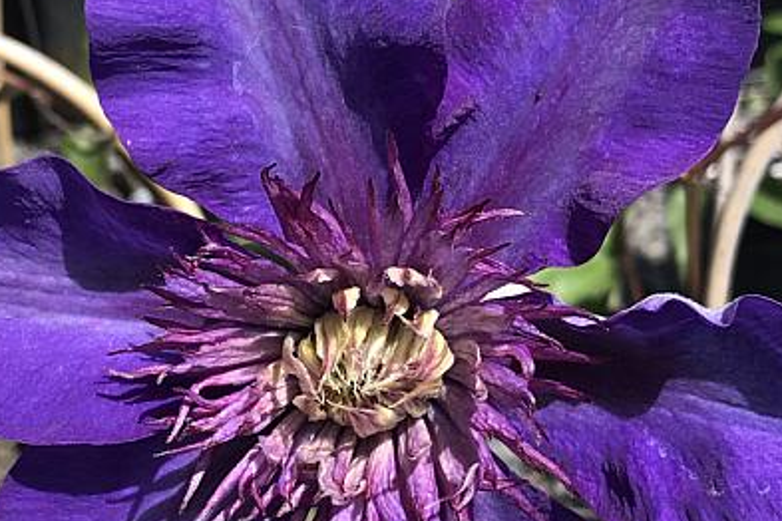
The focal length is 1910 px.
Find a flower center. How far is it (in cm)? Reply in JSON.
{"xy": [369, 362], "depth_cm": 29.4}
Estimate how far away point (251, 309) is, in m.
0.29
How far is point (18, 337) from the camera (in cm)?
28.9
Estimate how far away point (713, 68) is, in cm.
27.3
